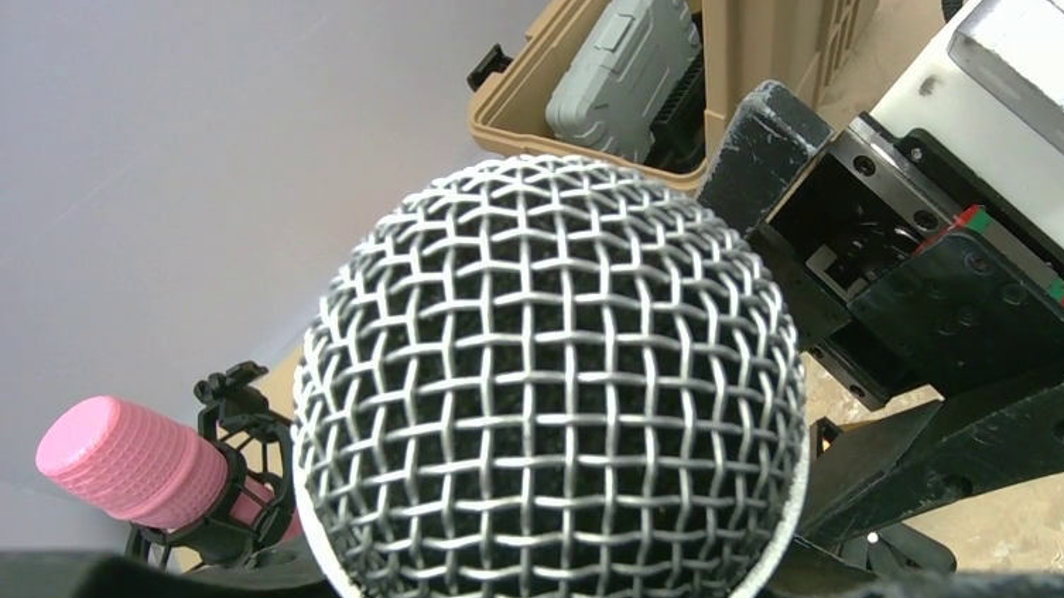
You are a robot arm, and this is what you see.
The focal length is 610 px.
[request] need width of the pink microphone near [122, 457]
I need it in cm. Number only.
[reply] 4.3
